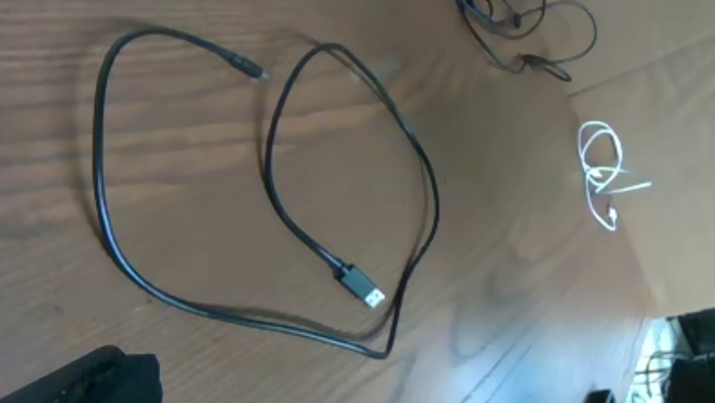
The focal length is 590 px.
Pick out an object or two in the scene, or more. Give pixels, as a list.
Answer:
- white cable [607, 178]

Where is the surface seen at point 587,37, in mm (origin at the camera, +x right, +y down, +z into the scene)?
(359, -257, 879)

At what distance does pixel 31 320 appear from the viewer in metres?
0.281

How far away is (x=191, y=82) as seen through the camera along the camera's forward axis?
0.384m

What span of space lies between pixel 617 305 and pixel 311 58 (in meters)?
0.583

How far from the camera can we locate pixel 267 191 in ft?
1.325

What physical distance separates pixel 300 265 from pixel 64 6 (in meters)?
0.206

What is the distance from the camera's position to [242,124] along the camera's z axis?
0.406m

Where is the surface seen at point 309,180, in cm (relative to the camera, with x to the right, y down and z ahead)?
(-3.4, -1.6, 43.6)

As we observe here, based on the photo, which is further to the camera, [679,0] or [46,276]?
[679,0]

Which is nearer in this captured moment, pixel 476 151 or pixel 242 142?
pixel 242 142

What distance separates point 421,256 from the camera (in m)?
0.507

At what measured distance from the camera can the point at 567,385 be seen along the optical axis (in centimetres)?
62.6

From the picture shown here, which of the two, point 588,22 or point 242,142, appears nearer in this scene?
point 242,142

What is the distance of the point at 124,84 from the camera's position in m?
0.350

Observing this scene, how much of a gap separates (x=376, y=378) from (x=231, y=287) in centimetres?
13.2

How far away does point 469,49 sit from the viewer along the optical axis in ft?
2.296

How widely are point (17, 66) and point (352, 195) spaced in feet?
0.777
